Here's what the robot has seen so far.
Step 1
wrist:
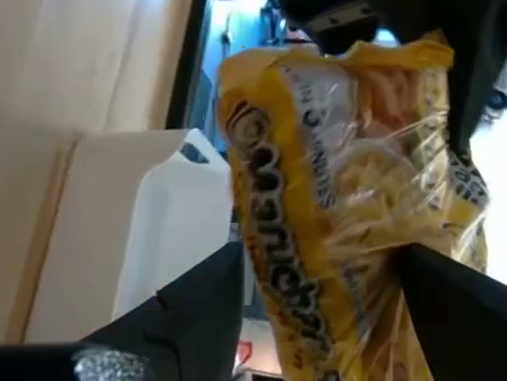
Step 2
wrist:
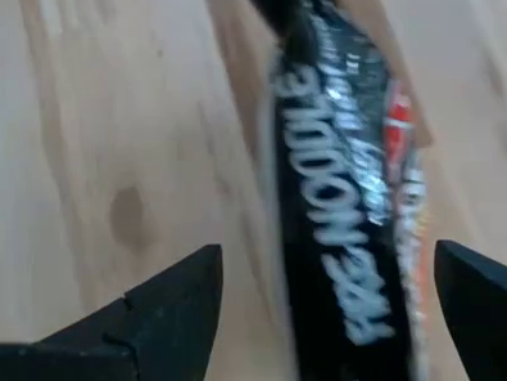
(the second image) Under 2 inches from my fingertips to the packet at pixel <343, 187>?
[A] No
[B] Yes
B
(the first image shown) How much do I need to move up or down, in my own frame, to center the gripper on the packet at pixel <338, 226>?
0.5 inches up
